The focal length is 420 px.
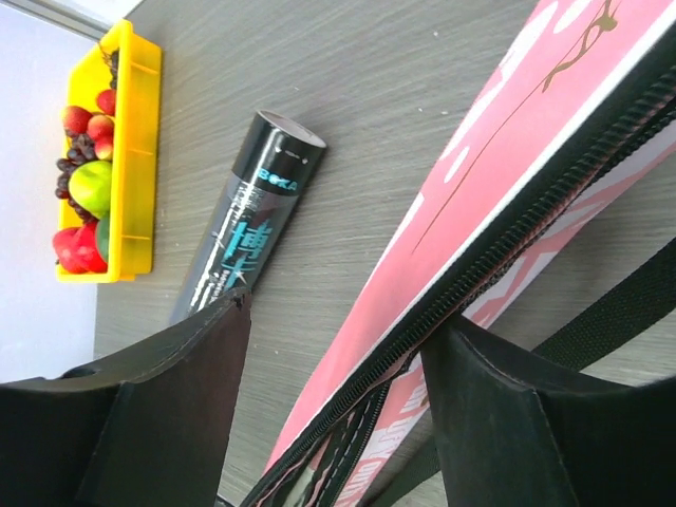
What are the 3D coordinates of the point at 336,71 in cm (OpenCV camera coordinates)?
(-0.3, -16.6, 37.6)

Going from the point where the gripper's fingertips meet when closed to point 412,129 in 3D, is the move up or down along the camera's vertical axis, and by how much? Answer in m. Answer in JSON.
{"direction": "up", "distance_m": 0.113}

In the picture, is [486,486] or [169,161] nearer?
[486,486]

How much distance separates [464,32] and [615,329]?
221 millimetres

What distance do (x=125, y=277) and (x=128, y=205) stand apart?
0.099 m

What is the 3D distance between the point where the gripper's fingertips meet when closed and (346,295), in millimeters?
204

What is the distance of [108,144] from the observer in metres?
0.590

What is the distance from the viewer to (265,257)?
39.7 centimetres

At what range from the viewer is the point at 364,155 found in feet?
1.144

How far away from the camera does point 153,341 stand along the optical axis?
0.096m

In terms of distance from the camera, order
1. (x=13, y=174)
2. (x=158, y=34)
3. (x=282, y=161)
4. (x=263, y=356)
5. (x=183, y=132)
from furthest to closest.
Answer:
(x=13, y=174) > (x=158, y=34) > (x=183, y=132) > (x=263, y=356) > (x=282, y=161)

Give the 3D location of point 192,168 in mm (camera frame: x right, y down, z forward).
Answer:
(-192, -110, 538)

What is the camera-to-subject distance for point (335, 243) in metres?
0.364

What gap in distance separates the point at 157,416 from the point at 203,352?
0.083 feet

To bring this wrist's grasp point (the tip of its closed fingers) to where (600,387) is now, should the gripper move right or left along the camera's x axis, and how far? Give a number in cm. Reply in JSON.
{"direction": "right", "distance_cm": 4.6}

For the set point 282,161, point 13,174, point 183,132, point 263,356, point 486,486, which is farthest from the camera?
point 13,174

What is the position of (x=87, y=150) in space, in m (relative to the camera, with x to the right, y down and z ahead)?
(-0.374, -0.152, 0.606)

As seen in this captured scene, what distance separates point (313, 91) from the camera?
395 mm

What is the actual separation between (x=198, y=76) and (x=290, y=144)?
11.58 inches

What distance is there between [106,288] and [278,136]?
1.777 feet

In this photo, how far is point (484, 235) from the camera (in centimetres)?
10.4

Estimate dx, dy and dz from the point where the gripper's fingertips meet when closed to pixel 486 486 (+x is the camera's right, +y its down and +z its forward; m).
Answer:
(0.032, 0.029, -0.067)

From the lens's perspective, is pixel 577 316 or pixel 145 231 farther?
pixel 145 231

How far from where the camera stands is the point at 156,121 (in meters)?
0.608

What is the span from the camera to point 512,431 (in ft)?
0.227

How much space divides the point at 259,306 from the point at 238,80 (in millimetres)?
265

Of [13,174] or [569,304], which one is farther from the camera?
[13,174]
